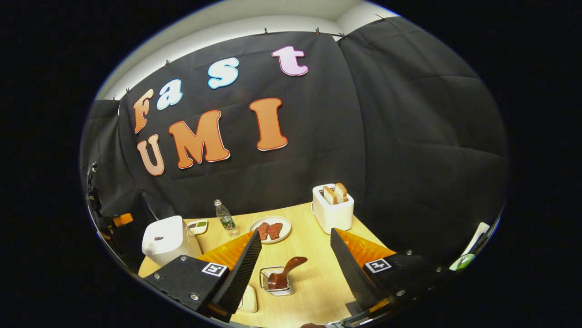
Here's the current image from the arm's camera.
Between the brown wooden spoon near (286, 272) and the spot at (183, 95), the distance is 1.04 m.
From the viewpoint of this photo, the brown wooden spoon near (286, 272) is 0.28 m away.
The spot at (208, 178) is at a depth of 0.75 m.
